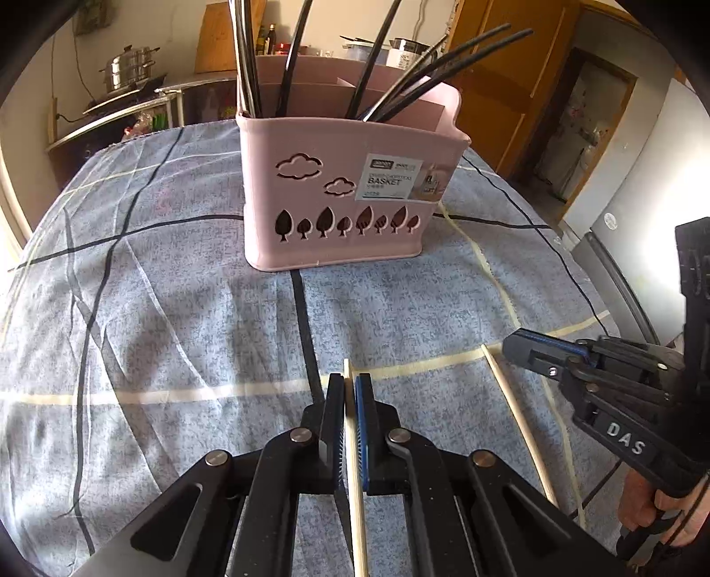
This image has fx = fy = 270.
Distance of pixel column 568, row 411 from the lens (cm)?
16.2 cm
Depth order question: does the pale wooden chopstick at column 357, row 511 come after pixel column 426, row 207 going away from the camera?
nope
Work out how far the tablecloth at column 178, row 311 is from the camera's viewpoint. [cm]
15.2 cm
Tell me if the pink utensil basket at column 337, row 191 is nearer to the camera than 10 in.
yep
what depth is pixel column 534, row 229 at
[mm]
309 mm
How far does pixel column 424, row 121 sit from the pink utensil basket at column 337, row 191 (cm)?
9.4 cm
